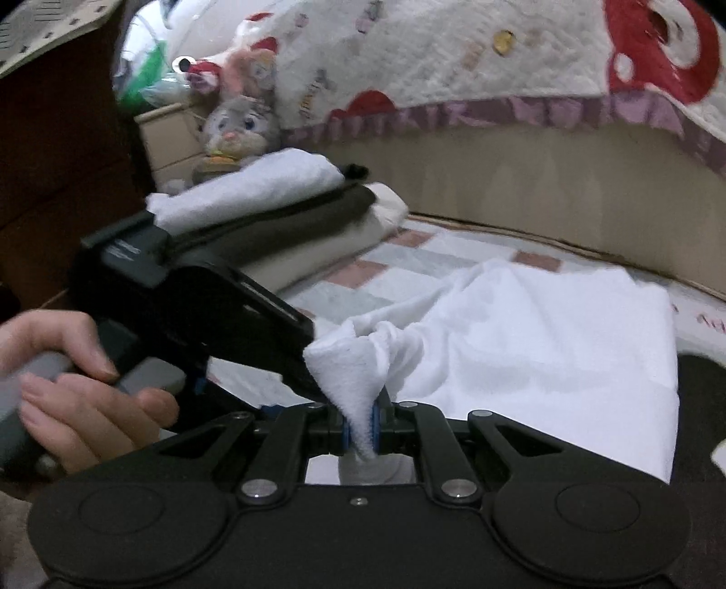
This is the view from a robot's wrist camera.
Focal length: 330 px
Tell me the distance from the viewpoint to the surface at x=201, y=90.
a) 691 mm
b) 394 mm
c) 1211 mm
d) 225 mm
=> a
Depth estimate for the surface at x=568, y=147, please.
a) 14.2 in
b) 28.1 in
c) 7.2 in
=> a
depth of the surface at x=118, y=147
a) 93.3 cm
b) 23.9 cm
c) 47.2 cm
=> c
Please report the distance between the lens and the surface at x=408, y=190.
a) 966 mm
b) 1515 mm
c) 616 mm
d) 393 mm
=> c
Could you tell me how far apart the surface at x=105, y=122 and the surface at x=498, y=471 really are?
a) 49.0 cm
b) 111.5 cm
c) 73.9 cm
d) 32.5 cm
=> c
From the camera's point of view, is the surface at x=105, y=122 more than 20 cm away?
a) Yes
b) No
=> a
